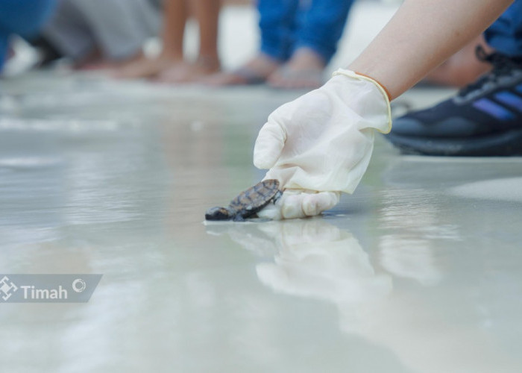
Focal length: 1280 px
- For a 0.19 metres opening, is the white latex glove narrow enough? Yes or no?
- yes
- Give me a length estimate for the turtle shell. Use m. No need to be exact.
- around 0.04 metres
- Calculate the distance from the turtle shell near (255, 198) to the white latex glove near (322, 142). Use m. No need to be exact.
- around 0.08 metres
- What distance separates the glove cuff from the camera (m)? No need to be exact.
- around 1.09 metres
